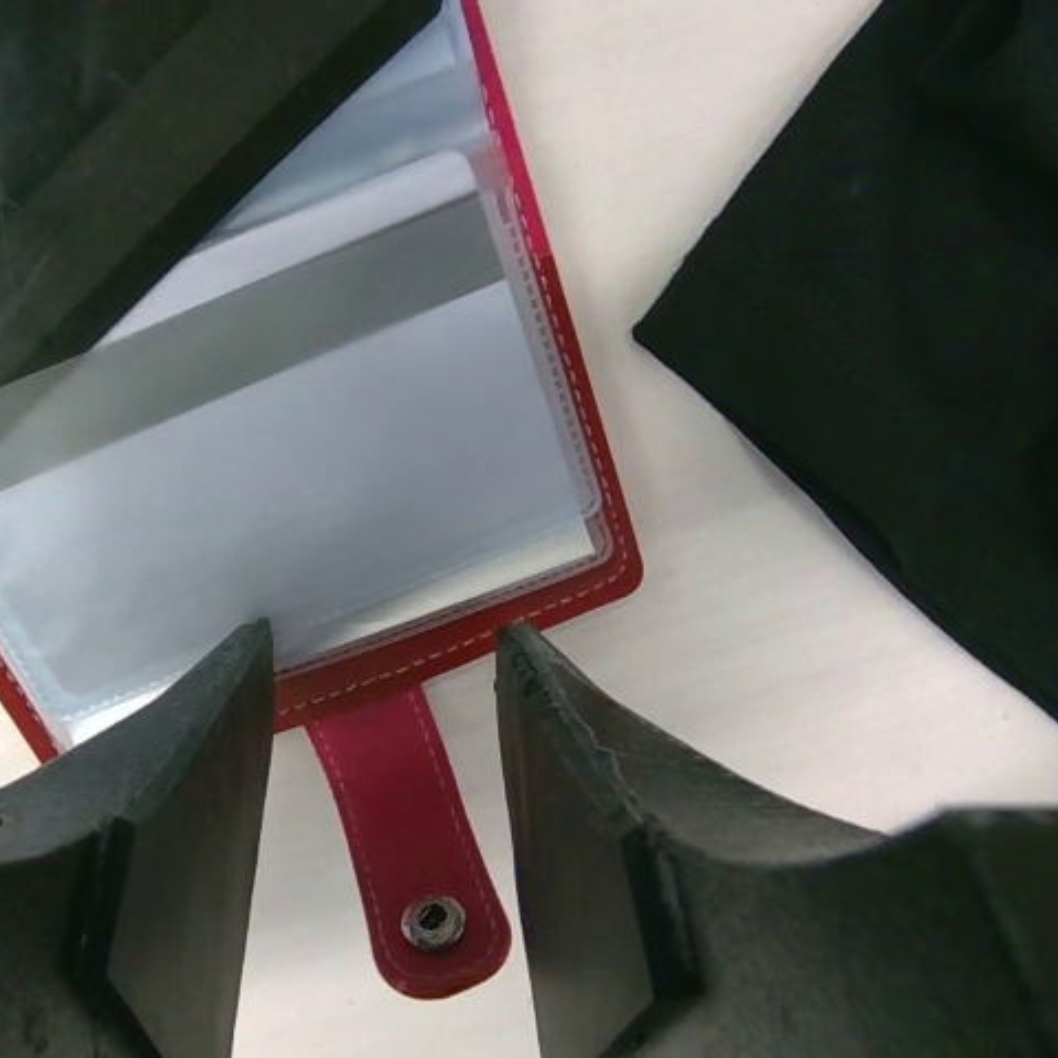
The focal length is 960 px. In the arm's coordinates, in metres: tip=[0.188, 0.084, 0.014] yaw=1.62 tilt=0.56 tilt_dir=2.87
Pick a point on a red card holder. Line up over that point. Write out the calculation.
Red card holder: at (446, 574)
Going straight down, the gripper lands at: (381, 639)
Error right in the picture ≈ 0.009 m
Error up in the picture ≈ 0.012 m
Picture right, in the arm's axes = (cos(yaw), sin(yaw)) = (cos(1.62), sin(1.62)) = (-0.049, 0.999)
Picture up, in the arm's axes = (-sin(yaw), cos(yaw)) = (-0.999, -0.049)
Move = error right * picture right + error up * picture up = 0.009 * (-0.049, 0.999) + 0.012 * (-0.999, -0.049) = (-0.012, 0.008) m
New position = tip + move = (0.188, 0.084) + (-0.012, 0.008) = (0.176, 0.092) m
Distance to move = sqrt((-0.012)^2 + 0.008^2) = 0.014 m
Lined up to begin with (within 0.02 m)? 0.014 < 0.02, so yes
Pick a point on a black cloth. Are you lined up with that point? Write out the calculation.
Black cloth: at (990, 309)
Going straight down, the gripper lands at: (381, 639)
Error right in the picture ≈ 0.095 m
Error up in the picture ≈ 0.048 m
Picture right, in the arm's axes = (cos(yaw), sin(yaw)) = (cos(1.62), sin(1.62)) = (-0.049, 0.999)
Picture up, in the arm's axes = (-sin(yaw), cos(yaw)) = (-0.999, -0.049)
Move = error right * picture right + error up * picture up = 0.095 * (-0.049, 0.999) + 0.048 * (-0.999, -0.049) = (-0.053, 0.093) m
New position = tip + move = (0.188, 0.084) + (-0.053, 0.093) = (0.135, 0.177) m
Distance to move = sqrt((-0.053)^2 + 0.093^2) = 0.107 m
Lined up (within 0.02 m)? 0.107 >= 0.02, so no
